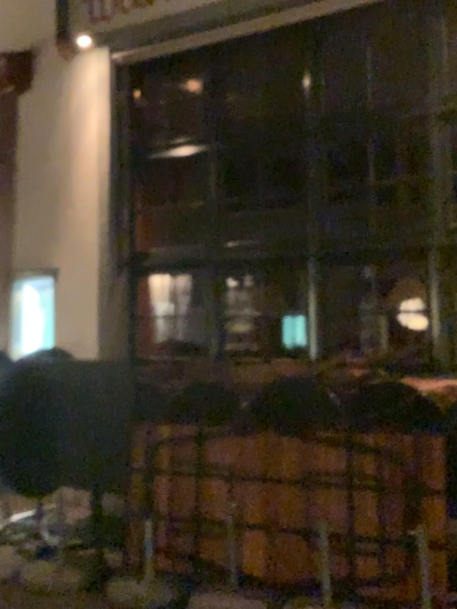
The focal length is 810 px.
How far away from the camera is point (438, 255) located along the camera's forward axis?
4908 mm

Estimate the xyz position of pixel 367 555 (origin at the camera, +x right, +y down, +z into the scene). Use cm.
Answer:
(65, 118, 396)

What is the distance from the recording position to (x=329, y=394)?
14.0ft

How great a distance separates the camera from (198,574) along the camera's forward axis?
4349mm

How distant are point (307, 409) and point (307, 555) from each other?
2.31 ft

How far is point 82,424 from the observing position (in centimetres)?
505

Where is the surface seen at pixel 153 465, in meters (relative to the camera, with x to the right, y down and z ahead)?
(-0.42, 0.89, 4.59)

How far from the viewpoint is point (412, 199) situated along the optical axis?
16.3 feet

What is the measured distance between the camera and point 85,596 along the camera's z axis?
4272mm

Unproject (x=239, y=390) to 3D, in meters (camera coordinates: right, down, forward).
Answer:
(0.06, 0.49, 4.73)

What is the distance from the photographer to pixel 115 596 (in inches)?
167

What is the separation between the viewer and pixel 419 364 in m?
4.84

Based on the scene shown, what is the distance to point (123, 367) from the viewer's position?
4.93 meters
